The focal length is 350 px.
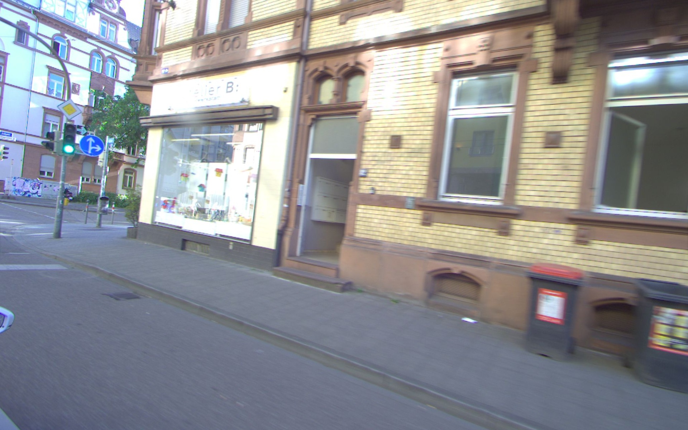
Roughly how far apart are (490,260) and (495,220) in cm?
59

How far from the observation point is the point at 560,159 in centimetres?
504

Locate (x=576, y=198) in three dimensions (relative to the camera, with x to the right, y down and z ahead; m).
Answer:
(3.23, -0.35, 4.95)

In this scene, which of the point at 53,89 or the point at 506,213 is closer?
the point at 506,213

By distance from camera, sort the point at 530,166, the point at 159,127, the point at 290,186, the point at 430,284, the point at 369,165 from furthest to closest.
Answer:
the point at 159,127, the point at 290,186, the point at 369,165, the point at 430,284, the point at 530,166

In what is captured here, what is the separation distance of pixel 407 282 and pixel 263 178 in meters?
3.94

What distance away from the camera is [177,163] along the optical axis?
10.5 metres

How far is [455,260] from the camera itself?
18.7 ft

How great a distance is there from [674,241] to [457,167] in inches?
232

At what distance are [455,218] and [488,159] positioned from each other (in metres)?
5.67

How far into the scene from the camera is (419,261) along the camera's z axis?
598 cm

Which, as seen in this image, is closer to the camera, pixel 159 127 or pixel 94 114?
pixel 159 127

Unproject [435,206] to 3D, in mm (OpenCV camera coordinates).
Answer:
(1502, -295, 5878)

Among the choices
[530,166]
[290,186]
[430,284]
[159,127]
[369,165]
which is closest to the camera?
[530,166]

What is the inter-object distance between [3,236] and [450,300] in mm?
11933

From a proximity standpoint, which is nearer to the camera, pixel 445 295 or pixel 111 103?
pixel 445 295

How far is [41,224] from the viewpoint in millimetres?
13704

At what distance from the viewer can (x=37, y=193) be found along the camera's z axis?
31.8m

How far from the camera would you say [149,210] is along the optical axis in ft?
33.5

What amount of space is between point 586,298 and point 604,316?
404 mm

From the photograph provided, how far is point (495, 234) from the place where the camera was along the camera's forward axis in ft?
17.9

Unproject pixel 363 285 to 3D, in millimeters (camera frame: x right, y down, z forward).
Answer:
(331, 1086, 6523)

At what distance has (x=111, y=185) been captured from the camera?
40.8 metres
